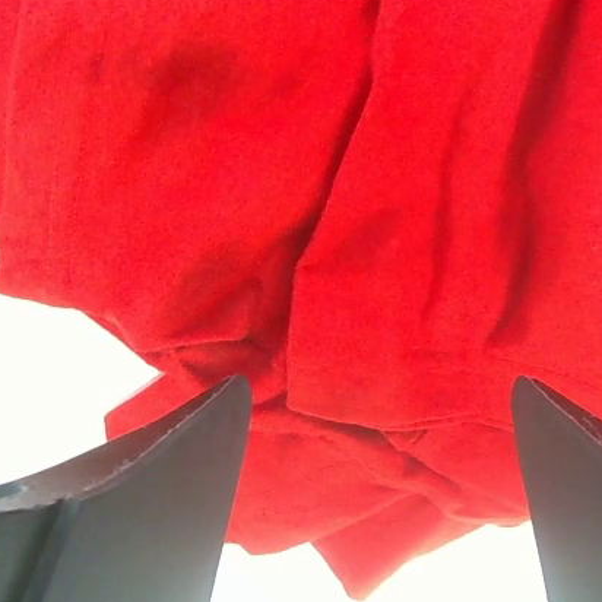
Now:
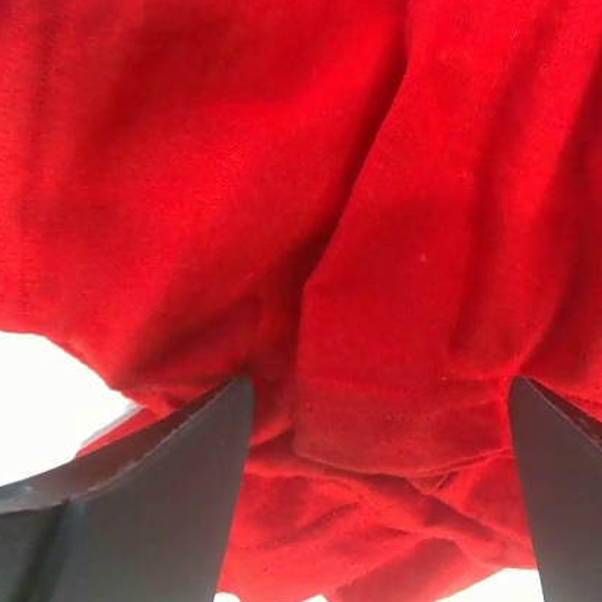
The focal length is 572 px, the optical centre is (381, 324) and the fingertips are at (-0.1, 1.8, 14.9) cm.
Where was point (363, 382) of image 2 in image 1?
[346, 349]
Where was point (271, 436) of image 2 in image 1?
[269, 396]
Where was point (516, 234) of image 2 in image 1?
[471, 225]
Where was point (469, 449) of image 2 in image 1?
[438, 409]
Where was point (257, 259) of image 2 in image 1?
[256, 244]
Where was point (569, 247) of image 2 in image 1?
[515, 235]
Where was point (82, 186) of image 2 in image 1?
[116, 187]
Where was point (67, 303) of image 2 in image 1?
[102, 282]
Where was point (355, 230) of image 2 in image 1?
[337, 220]
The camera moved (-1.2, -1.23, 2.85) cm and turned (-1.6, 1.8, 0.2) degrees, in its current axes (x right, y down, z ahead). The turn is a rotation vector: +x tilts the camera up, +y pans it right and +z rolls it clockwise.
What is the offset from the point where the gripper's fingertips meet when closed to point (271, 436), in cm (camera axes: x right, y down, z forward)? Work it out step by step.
Match in image 1: (269, 396)
Lens distortion: small
Corrected for the turn = (269, 396) rotated by (1.6, -1.8, -0.2) degrees = (251, 381)
Parallax in y = 381 - 436 = -55 px
Pixels from centre = 381 - 324 = 57 px
Depth = (focal length * move down - pixels from centre * move ahead) / parallax = (572 * (-1.23) - 57 * 2.85) / (-55) = (-703.56 - 162.45) / (-55) = -866.01 / (-55) = 15.7 cm
Right of the camera = (x - centre x) * depth / focal length = (271 - 381) * 15.7 / 572 = -3.0 cm
Down from the camera = (y - centre y) * depth / focal length = (436 - 324) * 15.7 / 572 = 3.1 cm
Offset = (right, down, depth) - fingertips = (-3.0, 3.1, 15.7) - (-0.1, 1.8, 14.9) = (-2.9, 1.3, 0.8) cm
Would closing now pinch that exact spot? maybe
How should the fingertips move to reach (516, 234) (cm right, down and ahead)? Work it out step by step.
Match in image 1: (471, 225)
Lens distortion: small
Corrected for the turn = (471, 225) rotated by (1.6, -1.8, -0.2) degrees = (453, 209)
Parallax in x = 453 - 516 = -63 px
Pixels from centre = 453 - 381 = 72 px
Depth = (focal length * move right - pixels from centre * move ahead) / parallax = (572 * (-1.2) - 72 * 2.85) / (-63) = (-686.4 - 205.2) / (-63) = -891.6 / (-63) = 14.2 cm
Right of the camera = (x - centre x) * depth / focal length = (516 - 381) * 14.2 / 572 = 3.4 cm
Down from the camera = (y - centre y) * depth / focal length = (234 - 324) * 14.2 / 572 = -2.2 cm
Offset = (right, down, depth) - fingertips = (3.4, -2.2, 14.2) - (-0.1, 1.8, 14.9) = (3.5, -4.0, -0.7) cm
Would closing now pinch that exact spot? no
